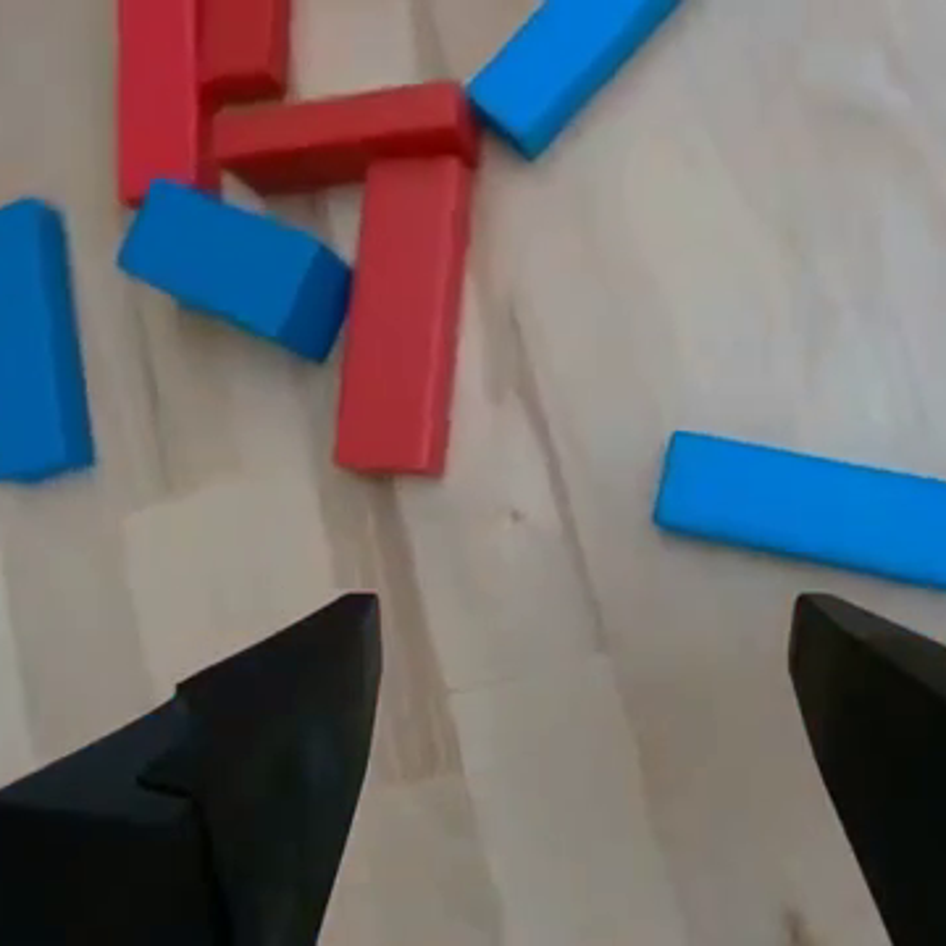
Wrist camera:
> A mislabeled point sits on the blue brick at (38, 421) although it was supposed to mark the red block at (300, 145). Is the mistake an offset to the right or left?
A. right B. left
B.
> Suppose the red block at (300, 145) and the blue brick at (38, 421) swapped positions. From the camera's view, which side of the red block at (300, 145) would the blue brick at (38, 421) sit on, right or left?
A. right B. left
A.
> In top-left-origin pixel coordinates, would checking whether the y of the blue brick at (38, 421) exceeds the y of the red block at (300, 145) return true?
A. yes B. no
A.
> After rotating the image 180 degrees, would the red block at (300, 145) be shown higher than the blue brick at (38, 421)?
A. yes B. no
B.
